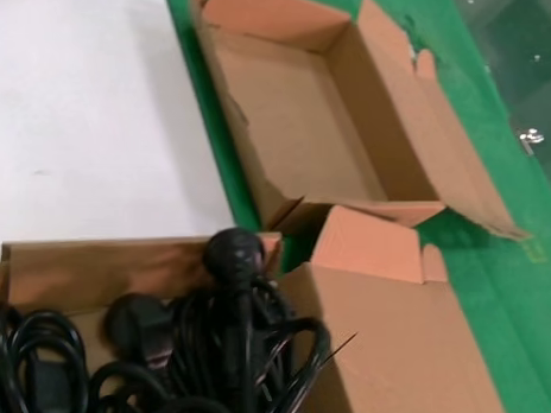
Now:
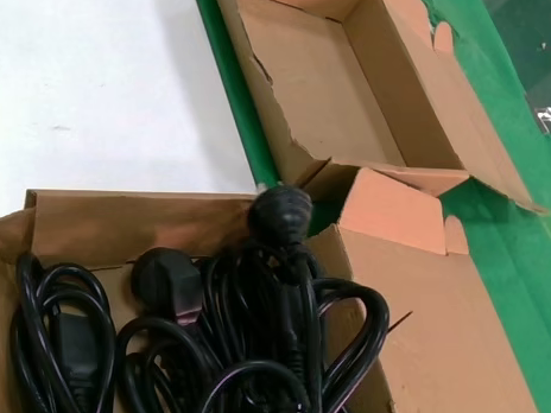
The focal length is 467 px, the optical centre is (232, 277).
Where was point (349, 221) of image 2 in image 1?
[322, 258]
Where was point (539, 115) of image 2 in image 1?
[522, 137]
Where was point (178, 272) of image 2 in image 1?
[147, 319]
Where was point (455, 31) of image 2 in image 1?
[437, 57]
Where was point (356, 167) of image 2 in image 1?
[329, 205]
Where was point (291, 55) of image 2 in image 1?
[271, 89]
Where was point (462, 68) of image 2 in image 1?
[444, 93]
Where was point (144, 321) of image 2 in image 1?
[113, 366]
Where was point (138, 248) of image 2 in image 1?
[113, 292]
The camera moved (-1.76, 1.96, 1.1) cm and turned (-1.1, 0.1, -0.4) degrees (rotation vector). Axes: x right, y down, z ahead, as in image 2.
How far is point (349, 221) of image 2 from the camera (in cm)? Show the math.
In image 1: (322, 258)
Lens distortion: small
With the camera's turn undone = (322, 258) rotated by (1.1, -0.1, 0.4) degrees = (321, 250)
Disparity in y = 250 - 221 = 29 px
Pixels from centre = 250 - 277 = -27 px
Depth = (focal length * move down - pixels from centre * move ahead) / disparity = (467 * 1.96 - (-27) * 1.1) / 29 = (915.32 - (-29.7)) / 29 = 945.02 / 29 = 32.6 cm
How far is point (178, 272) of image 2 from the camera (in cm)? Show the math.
In image 1: (147, 319)
Lens distortion: small
With the camera's turn undone = (147, 319) rotated by (1.1, -0.1, 0.4) degrees = (146, 309)
Disparity in y = 309 - 272 = 37 px
Pixels from centre = 309 - 277 = 32 px
Depth = (focal length * move down - pixels from centre * move ahead) / disparity = (467 * 1.96 - 32 * 1.1) / 37 = (915.32 - 35.2) / 37 = 880.12 / 37 = 23.8 cm
